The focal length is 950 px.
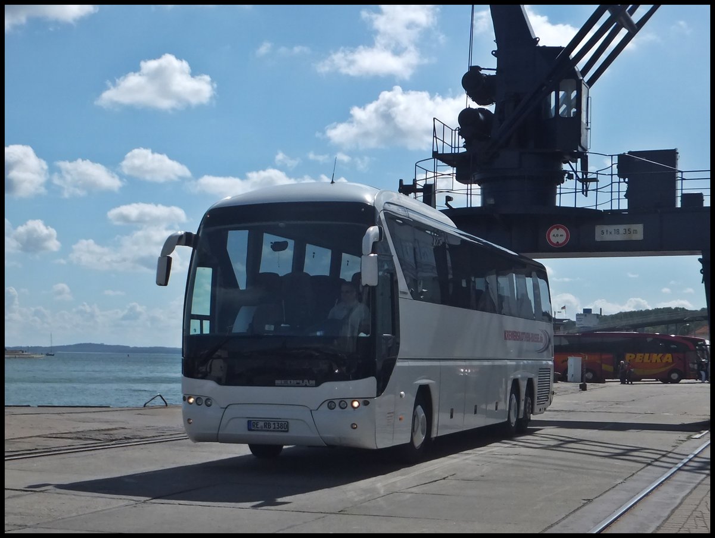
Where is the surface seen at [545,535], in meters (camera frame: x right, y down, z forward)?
(1.56, 2.22, 7.90)

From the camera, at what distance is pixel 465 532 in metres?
8.01

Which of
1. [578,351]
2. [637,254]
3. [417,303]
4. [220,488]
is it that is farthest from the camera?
[578,351]

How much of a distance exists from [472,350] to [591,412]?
500 inches

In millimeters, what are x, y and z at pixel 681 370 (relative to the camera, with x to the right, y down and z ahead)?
(21599, 6776, 63406)

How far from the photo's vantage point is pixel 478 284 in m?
16.5

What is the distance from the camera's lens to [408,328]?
1291 centimetres

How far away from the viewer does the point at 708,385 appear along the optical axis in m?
54.8

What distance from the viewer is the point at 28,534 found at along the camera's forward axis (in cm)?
773

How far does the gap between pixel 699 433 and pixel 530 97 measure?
9.03 meters

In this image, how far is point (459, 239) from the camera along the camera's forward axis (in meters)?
15.9

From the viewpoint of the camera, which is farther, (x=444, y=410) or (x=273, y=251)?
(x=444, y=410)

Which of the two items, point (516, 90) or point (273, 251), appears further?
point (516, 90)

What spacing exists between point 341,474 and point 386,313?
2.19 m

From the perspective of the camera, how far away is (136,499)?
984cm

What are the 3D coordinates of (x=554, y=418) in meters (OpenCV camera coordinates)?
(5.05, 3.84, 24.38)

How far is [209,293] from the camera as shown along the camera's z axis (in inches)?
478

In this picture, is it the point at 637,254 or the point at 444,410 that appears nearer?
the point at 444,410

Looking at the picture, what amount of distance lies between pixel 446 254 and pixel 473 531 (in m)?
7.35

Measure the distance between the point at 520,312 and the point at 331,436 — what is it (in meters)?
9.07

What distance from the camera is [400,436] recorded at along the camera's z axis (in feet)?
41.1

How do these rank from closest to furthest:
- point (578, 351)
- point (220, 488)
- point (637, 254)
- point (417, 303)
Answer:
point (220, 488) → point (417, 303) → point (637, 254) → point (578, 351)

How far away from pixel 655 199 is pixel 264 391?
1374 cm
